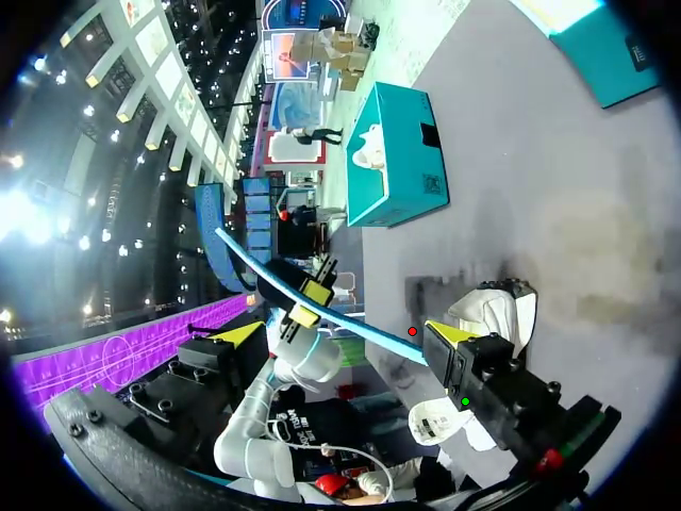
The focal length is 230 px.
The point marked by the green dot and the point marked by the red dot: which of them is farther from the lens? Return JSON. {"result": "point marked by the red dot"}
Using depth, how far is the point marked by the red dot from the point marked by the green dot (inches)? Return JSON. {"result_in": 22.8}
